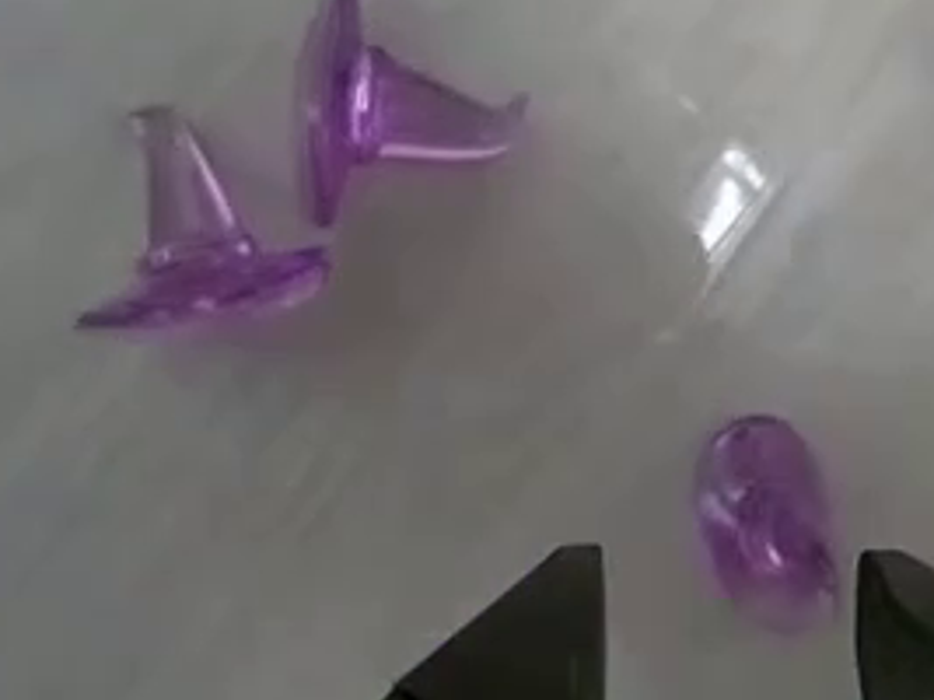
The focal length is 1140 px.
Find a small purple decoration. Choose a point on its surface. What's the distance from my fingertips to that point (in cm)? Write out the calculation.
Where the fingertips would meet: pixel (737, 599), depth ≈ 11.0 cm
Small purple decoration: pixel (760, 509), depth ≈ 12.7 cm
Ahead = object depth − fingertip depth = 12.7 − 11.0 = 1.7 cm
Right of the fingertips ≈ 0.4 cm
Down from the fingertips ≈ -0.7 cm
Total distance = √(ahead² + right² + down²) = √(1.7² + 0.4² + (-0.7)²) = 1.9 cm
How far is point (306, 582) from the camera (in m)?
0.120
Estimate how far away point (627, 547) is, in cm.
12.5
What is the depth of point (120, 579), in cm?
11.6
